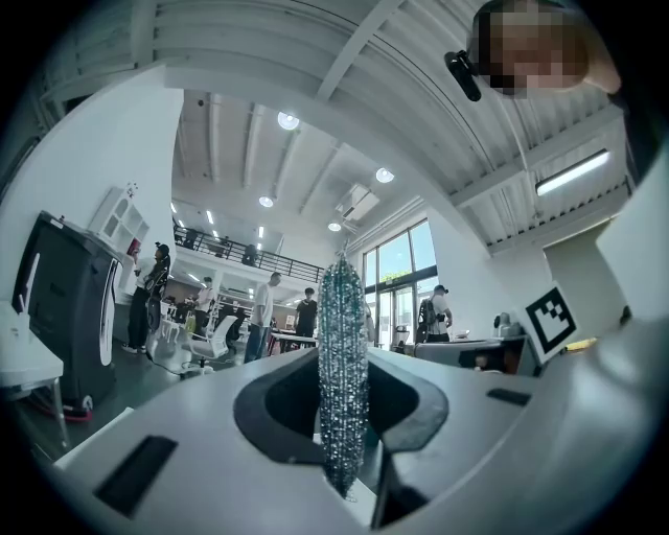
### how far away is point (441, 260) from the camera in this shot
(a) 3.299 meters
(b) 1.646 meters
(a) 3.299 meters

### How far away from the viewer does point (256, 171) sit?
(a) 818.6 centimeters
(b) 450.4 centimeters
(b) 450.4 centimeters

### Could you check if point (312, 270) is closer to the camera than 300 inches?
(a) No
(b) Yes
(b) Yes

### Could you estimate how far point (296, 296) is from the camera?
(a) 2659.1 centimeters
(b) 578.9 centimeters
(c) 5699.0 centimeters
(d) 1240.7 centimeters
(b) 578.9 centimeters

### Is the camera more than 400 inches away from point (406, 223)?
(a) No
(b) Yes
(a) No

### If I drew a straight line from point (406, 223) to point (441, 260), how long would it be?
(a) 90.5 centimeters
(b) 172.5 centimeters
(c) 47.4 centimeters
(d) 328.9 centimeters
(b) 172.5 centimeters

